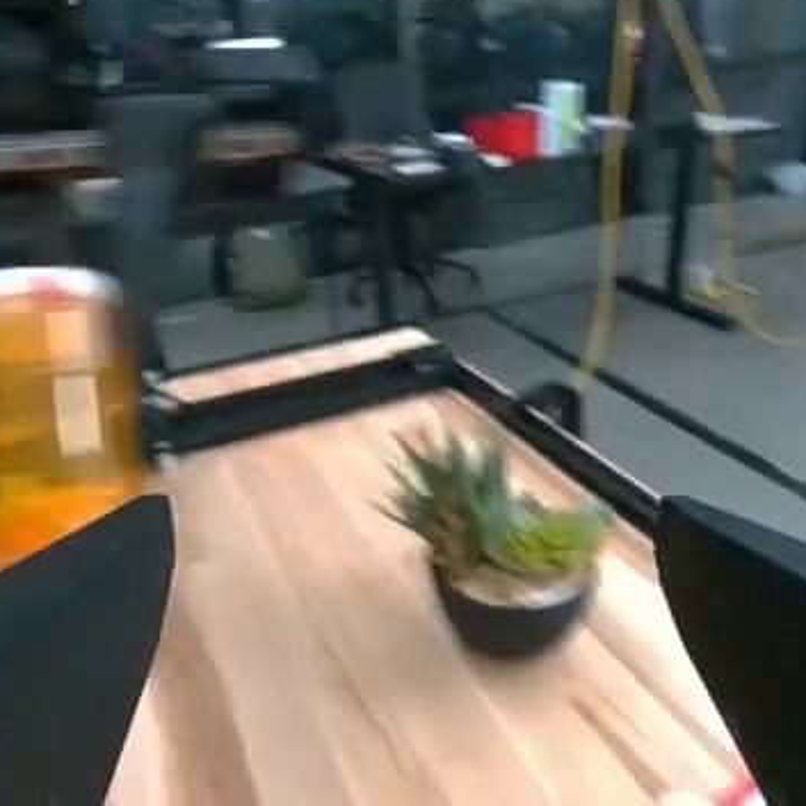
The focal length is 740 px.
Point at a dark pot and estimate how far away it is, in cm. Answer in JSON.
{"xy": [503, 631], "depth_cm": 42.1}
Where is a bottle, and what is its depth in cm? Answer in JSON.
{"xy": [26, 345], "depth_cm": 17.1}
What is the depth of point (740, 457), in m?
2.177
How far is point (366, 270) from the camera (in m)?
3.801
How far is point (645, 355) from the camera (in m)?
2.858
